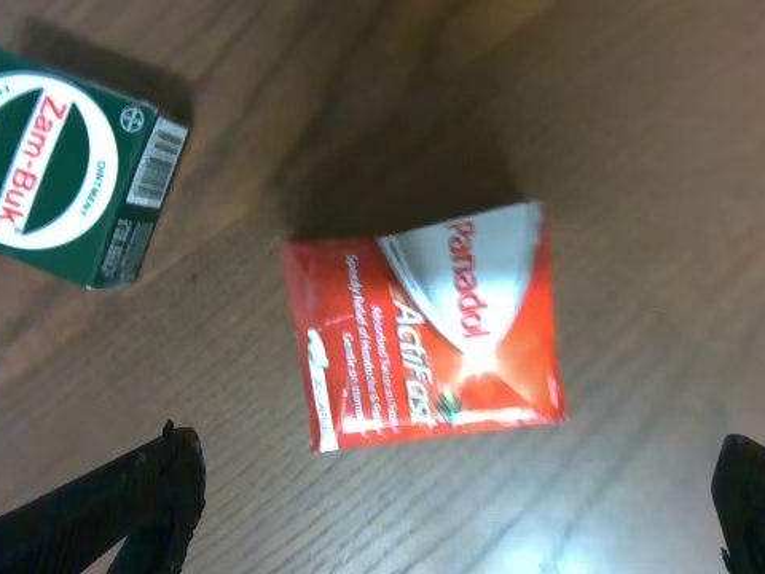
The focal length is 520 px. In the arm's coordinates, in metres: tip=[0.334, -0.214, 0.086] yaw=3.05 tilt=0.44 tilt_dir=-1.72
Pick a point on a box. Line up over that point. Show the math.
Box: at (67, 150)
Where the gripper would land: (452, 399)
Offset right in the picture ≈ -0.124 m
Offset up in the picture ≈ 0.078 m
Picture right, in the arm's axes = (cos(yaw), sin(yaw)) = (cos(3.05), sin(3.05)) = (-0.996, 0.091)
Picture up, in the arm's axes = (-sin(yaw), cos(yaw)) = (-0.091, -0.996)
Move = offset right × picture right + offset up × picture up = -0.124 × (-0.996, 0.091) + 0.078 × (-0.091, -0.996) = (0.116, -0.089) m
New position = tip + move = (0.334, -0.214) + (0.116, -0.089) = (0.450, -0.303) m
Distance to move = √(0.116² + (-0.089)²) = 0.146 m
Lined up already (within 0.02 m)? 0.146 ≥ 0.02, so no
